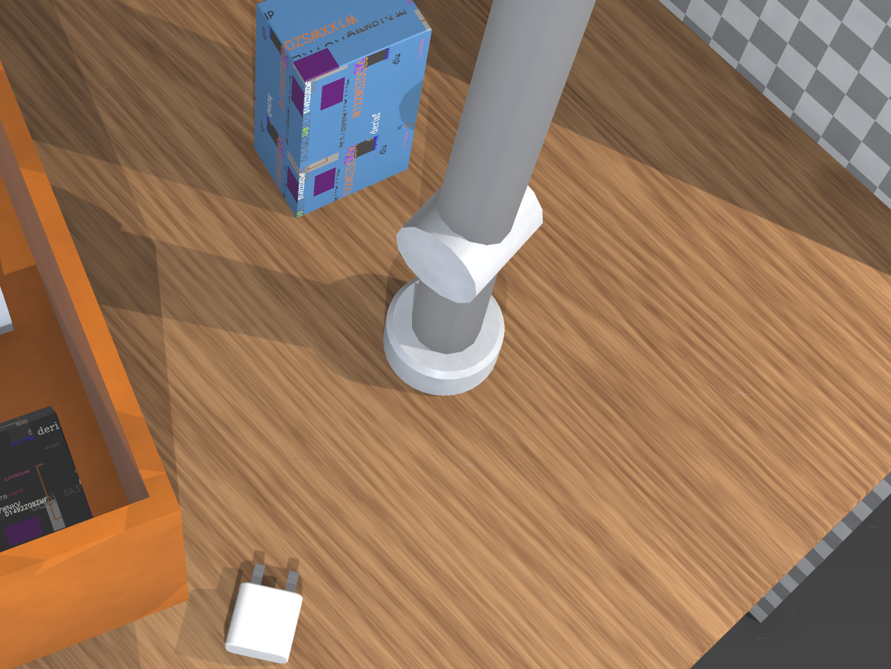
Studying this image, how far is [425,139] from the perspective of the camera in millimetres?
1238

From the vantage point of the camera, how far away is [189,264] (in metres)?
1.17

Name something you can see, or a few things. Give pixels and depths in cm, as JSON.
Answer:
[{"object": "charger", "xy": [264, 618], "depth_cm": 105.1}]

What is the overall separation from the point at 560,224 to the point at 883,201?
0.805 feet

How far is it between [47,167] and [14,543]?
1.002ft

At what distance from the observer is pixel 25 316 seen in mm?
1140

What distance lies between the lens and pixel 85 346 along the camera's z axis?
3.248ft

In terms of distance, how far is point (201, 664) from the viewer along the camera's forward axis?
3.462 ft

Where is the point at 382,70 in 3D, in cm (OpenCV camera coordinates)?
(-4.1, -16.8, 108.3)

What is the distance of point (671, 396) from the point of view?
117.1 cm

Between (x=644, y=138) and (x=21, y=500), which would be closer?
(x=21, y=500)

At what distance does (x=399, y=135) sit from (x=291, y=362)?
174 millimetres

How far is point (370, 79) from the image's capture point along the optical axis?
1.08 metres

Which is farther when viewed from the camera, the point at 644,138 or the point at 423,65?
the point at 644,138

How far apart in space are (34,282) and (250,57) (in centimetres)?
23.9

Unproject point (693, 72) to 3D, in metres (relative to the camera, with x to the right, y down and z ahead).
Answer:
(0.188, -0.199, 1.290)

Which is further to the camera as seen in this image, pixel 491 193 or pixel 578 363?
pixel 578 363

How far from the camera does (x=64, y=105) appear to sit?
1216mm
